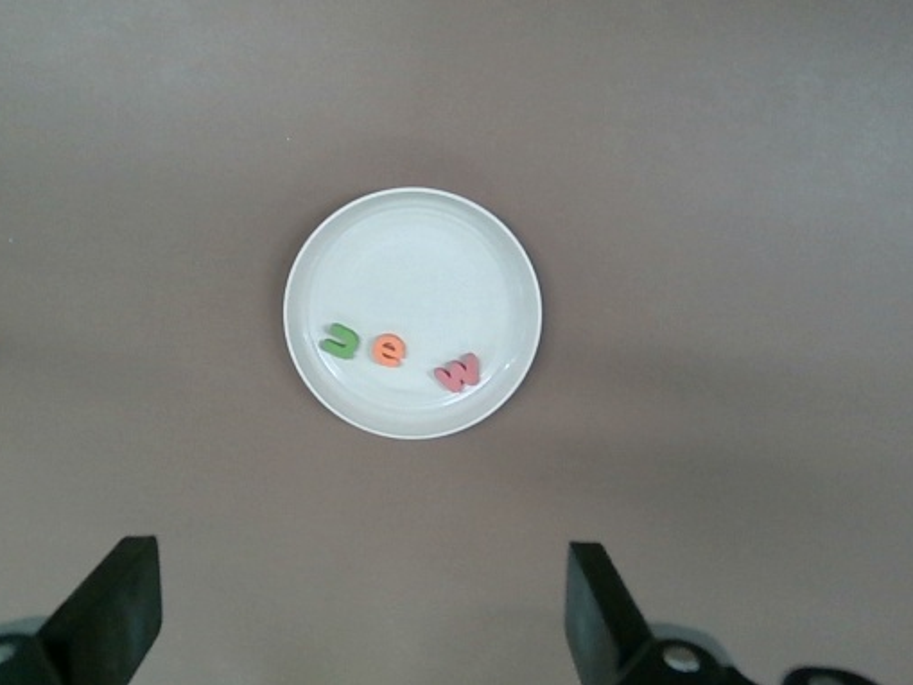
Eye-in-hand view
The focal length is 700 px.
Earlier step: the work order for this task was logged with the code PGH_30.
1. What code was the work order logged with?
The work order was logged with the code PGH_30.
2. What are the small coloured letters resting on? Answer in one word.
Plate
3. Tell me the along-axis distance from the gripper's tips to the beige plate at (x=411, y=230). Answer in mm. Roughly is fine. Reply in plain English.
Something like 384 mm.
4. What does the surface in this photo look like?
It is a plain, smooth, brownish-grey surface.
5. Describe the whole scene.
A round, pale plate sits on a plain brownish-grey surface, with three small coloured letters on it: a green one, an orange e and a pinkish-red w. Two dark gripper fingers show at the bottom edge of the photo.
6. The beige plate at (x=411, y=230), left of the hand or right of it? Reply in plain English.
Should be right.
